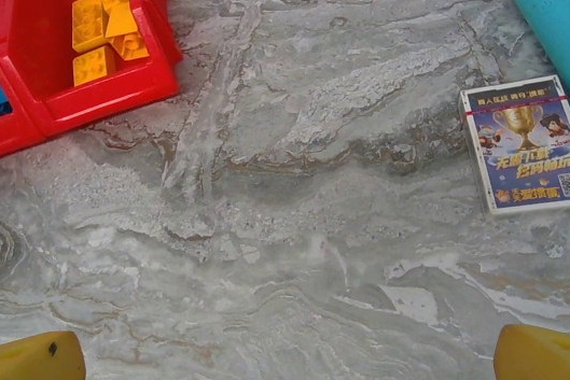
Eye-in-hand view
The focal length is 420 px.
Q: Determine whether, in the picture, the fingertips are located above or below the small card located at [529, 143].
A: below
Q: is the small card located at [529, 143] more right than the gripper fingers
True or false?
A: true
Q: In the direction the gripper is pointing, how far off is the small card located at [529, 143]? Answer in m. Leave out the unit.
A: 0.173
